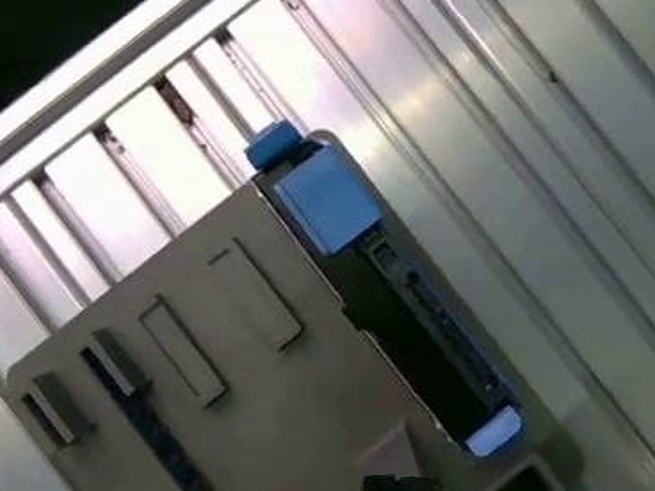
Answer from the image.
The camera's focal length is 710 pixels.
the disk at (x=401, y=310) observed depth: 204 millimeters.
Distance (the disk at (x=401, y=310), the holder at (x=200, y=335)): 175 millimeters.
distance between the ribbed counter at (x=643, y=72) and the surface at (x=581, y=210): 80 millimeters.
distance from camera to the ribbed counter at (x=643, y=72): 360 millimeters.
